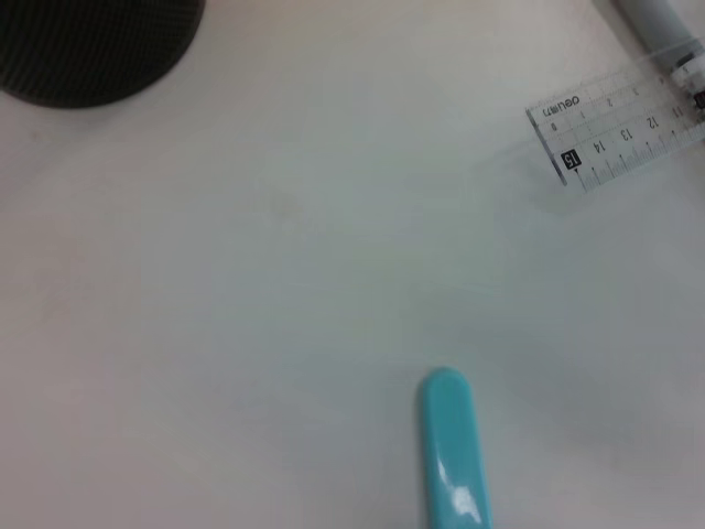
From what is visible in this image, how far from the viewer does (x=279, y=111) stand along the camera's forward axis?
0.693ft

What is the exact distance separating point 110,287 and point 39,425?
44mm

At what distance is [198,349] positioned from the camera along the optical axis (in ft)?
0.652

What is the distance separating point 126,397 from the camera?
196 mm

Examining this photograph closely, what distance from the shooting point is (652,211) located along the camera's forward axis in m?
0.214

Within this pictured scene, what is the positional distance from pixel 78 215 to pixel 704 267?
193mm

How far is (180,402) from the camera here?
19.6 centimetres

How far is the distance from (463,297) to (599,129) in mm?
63

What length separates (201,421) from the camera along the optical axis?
0.643 feet

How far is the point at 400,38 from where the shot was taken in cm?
21.8

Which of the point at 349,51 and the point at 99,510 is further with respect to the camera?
the point at 349,51

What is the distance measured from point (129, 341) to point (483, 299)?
0.350 ft

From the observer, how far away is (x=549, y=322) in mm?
207

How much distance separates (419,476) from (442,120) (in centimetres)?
11.0

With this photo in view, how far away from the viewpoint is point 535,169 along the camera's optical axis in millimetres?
214

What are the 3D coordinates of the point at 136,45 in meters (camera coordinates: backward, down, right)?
(-0.187, -0.061, -0.058)

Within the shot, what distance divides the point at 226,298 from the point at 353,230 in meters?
0.044

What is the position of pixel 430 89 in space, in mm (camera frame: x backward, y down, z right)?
(-216, -57, 27)

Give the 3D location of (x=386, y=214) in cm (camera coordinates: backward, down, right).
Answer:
(-20.9, -1.6, 1.3)
